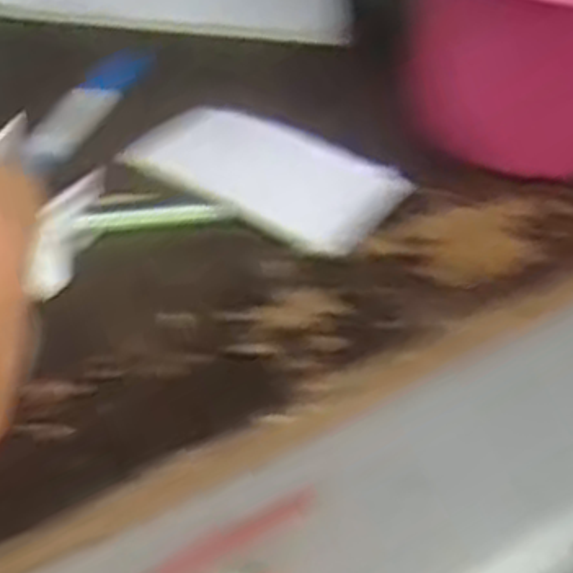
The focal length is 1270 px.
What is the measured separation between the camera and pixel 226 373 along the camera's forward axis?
1.543 ft

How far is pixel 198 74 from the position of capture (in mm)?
712

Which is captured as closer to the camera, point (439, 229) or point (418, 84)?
point (439, 229)

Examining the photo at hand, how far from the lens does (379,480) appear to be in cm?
59.6

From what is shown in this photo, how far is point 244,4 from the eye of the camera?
2.399 feet

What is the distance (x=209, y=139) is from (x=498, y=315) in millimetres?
172

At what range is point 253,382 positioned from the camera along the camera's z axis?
18.47 inches

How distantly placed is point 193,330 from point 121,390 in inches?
1.60

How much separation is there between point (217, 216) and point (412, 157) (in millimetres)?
141

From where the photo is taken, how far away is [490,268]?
52.3 cm

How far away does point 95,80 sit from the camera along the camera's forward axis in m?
0.618

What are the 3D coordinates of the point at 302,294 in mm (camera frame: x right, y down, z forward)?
(6, 3, 515)

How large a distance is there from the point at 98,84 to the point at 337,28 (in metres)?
0.159

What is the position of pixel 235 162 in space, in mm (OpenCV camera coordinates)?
(-24, -60, 606)

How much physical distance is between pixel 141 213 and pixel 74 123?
0.078 metres

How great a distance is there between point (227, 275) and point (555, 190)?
6.82 inches

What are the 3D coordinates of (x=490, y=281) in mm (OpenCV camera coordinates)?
(83, -2, 522)

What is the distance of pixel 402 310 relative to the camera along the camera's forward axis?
516mm

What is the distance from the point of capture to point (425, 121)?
641mm
